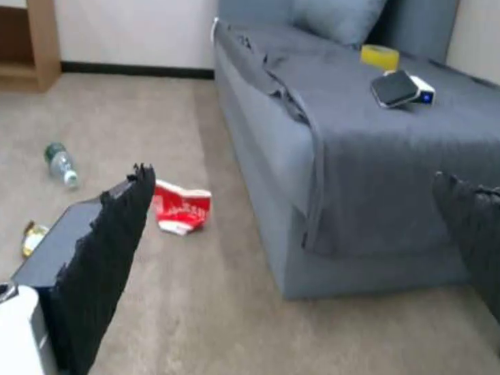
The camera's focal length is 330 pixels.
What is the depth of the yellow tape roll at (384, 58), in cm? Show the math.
Physical span ≈ 11.3 cm
Opposite edges: (361, 51), (398, 62)
Apparent span = √((398 - 361)² + (62 - 51)²) = 39 px
Distance from the camera = focal length × physical span / apparent span = 330 × 11.3 / 39 = 95.6 cm
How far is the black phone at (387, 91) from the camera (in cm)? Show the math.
Physical span ≈ 8.8 cm
Opposite edges: (374, 96), (413, 82)
Apparent span = √((413 - 374)² + (96 - 82)²) = 41 px
Distance from the camera = focal length × physical span / apparent span = 330 × 8.8 / 41 = 70.8 cm
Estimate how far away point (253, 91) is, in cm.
84.5
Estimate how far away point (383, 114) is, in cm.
63.1
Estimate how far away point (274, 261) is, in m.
0.74
